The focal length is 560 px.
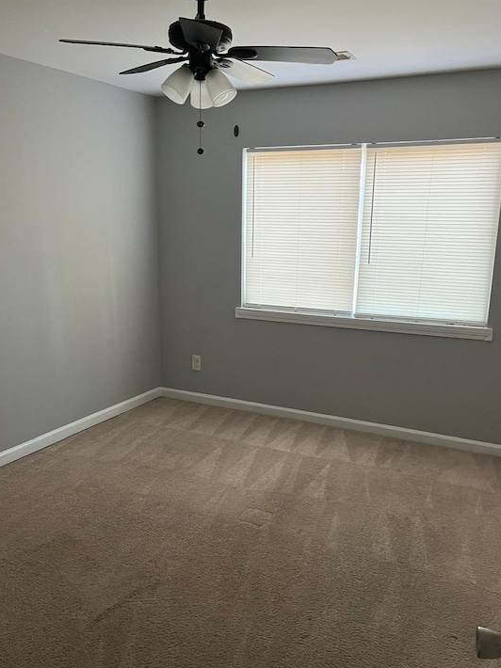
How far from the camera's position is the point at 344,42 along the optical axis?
9.48ft

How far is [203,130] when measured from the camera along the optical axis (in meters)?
4.27

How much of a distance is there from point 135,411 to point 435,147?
2.93 meters

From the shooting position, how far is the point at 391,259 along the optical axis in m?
3.86

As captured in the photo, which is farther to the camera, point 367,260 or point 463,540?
point 367,260

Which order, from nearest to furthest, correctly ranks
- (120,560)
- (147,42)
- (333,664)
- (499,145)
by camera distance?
(333,664), (120,560), (147,42), (499,145)

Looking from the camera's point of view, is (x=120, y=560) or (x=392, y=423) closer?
(x=120, y=560)

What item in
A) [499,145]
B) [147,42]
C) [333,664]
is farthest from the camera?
[499,145]

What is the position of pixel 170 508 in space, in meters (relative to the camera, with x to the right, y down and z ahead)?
(-0.43, 0.95, 2.97)

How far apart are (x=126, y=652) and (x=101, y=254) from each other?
2818mm

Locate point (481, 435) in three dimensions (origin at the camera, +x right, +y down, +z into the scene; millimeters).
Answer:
(1572, 691, 3755)

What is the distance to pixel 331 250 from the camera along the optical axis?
4.04 meters

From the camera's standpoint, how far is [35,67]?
341 centimetres

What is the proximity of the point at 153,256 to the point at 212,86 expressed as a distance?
2.37 m

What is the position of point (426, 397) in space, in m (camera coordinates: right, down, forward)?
(1.23, 0.45, 3.87)

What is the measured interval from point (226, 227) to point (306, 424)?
5.40ft

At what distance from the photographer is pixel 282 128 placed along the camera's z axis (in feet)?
13.2

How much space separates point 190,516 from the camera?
2.89 m

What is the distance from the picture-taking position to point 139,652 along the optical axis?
6.45 ft

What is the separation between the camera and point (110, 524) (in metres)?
2.80

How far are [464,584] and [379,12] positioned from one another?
2.51 m

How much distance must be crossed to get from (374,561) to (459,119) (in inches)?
105

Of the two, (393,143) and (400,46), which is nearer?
(400,46)
